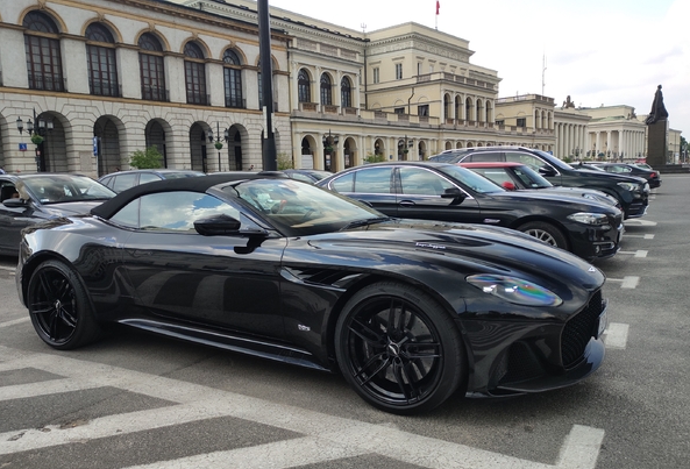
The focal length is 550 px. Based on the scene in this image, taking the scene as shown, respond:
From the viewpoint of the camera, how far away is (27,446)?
288cm

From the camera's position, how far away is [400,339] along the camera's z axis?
3.10 meters

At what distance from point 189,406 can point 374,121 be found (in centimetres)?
6049

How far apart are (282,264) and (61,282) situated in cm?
229

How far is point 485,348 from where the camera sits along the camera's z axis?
9.48 ft

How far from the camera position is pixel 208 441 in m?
2.90

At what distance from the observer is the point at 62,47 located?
119 feet

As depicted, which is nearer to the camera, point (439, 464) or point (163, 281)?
point (439, 464)

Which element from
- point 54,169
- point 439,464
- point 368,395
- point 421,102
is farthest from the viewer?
point 421,102

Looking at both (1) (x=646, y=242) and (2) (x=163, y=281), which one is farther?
(1) (x=646, y=242)

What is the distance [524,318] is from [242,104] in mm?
47732

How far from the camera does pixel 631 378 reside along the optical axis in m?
3.62

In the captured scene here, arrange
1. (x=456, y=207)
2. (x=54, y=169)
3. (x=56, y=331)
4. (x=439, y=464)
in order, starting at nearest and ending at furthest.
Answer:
(x=439, y=464)
(x=56, y=331)
(x=456, y=207)
(x=54, y=169)

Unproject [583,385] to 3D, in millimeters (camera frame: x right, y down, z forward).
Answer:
(1502, 953, 3508)

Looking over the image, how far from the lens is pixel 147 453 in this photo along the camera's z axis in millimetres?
2793

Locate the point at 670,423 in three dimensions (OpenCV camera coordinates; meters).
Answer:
(1.74, 1.01, 2.98)

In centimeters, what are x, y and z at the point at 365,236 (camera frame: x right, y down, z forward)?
(13, 2, 356)

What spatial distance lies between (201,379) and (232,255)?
906mm

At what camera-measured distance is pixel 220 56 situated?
149 ft

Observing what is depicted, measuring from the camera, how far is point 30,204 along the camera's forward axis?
855cm

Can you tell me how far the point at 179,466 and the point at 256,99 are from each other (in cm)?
4811

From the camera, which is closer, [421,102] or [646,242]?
[646,242]

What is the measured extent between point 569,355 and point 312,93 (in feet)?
193
